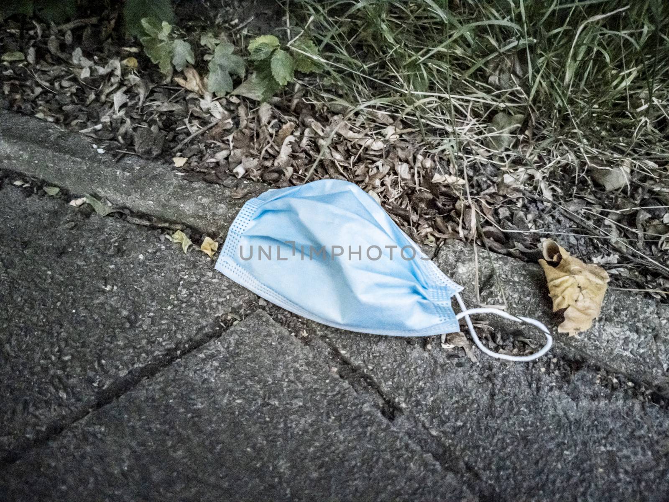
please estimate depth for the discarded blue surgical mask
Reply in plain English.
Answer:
Close to 404 mm.
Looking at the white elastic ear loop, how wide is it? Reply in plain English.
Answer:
31 mm or so.
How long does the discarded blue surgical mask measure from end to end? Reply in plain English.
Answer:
It's about 231 mm long.
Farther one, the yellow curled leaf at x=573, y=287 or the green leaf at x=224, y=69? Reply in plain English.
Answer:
The green leaf is farther.
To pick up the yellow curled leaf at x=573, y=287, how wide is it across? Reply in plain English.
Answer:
My estimate is 41 mm.
